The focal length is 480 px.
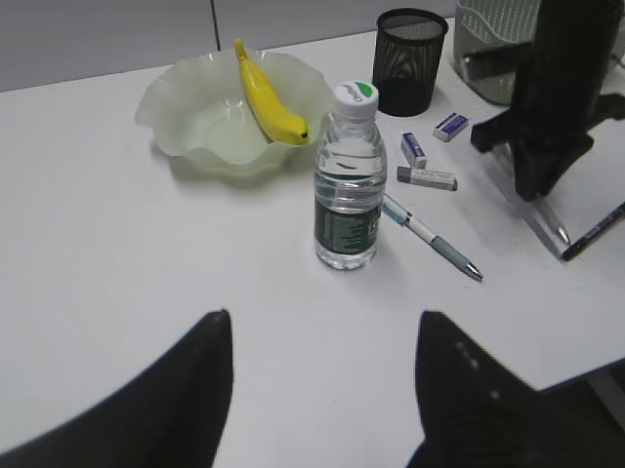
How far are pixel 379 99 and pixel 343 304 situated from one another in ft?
0.974

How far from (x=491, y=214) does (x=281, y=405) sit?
27.8 cm

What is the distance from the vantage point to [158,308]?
40.8cm

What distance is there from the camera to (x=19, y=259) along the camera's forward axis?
444 millimetres

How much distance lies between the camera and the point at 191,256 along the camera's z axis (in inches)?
17.55

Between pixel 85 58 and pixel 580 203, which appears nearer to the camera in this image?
pixel 580 203

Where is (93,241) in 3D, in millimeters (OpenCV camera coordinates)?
(-209, 24, 460)

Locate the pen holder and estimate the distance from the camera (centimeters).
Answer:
(410, 48), 53.6 centimeters

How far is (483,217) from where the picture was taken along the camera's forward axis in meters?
0.482

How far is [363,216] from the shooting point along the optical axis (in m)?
0.381

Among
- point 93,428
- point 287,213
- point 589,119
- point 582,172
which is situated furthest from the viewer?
point 582,172

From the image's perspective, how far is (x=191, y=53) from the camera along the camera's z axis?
68.4 centimetres

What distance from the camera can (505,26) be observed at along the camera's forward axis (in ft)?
2.235

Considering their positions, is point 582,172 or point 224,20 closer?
point 582,172

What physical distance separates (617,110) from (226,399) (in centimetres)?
43.7

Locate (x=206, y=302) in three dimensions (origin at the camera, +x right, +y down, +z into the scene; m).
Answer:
(-0.091, 0.074, 0.412)

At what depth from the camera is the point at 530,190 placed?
0.437 meters

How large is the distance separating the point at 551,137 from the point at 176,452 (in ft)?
1.311
